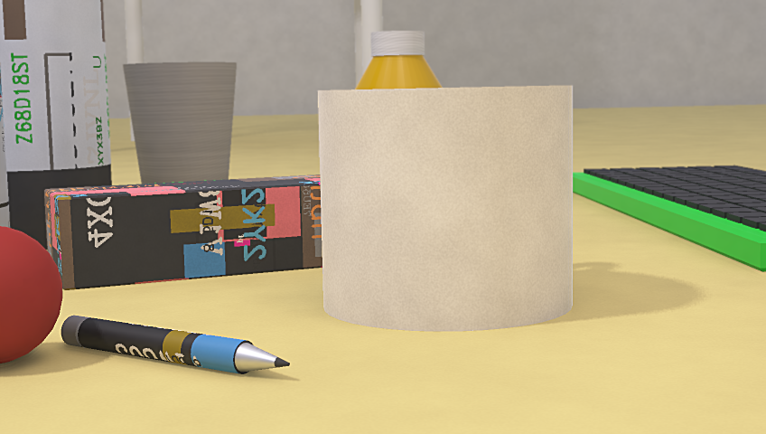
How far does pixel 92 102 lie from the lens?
55.9 cm

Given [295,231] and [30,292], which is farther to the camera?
[295,231]

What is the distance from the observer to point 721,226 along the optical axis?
484 millimetres

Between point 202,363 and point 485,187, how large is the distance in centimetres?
10.4

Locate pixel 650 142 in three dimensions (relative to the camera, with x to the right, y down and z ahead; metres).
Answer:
(0.355, -0.099, 1.442)

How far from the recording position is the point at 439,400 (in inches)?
10.59

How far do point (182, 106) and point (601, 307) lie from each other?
1.100ft

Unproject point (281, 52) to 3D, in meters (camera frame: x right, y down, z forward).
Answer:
(-0.338, -0.545, 3.622)

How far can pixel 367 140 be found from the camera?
0.347m

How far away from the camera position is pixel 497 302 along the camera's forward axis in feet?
1.134

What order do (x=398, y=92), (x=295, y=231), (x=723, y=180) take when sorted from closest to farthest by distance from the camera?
(x=398, y=92) → (x=295, y=231) → (x=723, y=180)

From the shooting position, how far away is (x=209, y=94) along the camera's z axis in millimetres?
640

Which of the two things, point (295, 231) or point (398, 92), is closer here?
point (398, 92)

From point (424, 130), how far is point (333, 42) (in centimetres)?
333.9

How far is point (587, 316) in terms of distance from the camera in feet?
1.189

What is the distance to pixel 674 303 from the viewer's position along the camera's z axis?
382 millimetres

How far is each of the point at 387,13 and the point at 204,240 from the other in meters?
3.247

